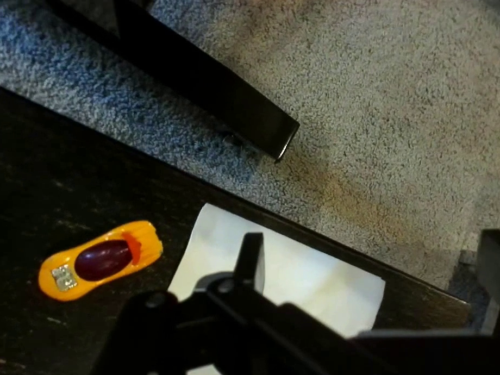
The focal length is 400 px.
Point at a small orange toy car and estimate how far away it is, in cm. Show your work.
Pixel: (124, 250)
Opposite edges: (90, 241), (108, 281)
Apparent size = √((108 − 90)² + (281 − 241)²) = 44 px
Physical size ≈ 2.7 cm
Distance from the camera = focal length × physical size / apparent size = 400 × 2.7 / 44 = 24.5 cm
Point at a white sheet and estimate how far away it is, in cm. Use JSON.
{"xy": [312, 280], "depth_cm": 31.4}
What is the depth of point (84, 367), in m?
0.26
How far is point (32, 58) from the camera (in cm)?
59.2
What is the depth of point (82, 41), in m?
0.61
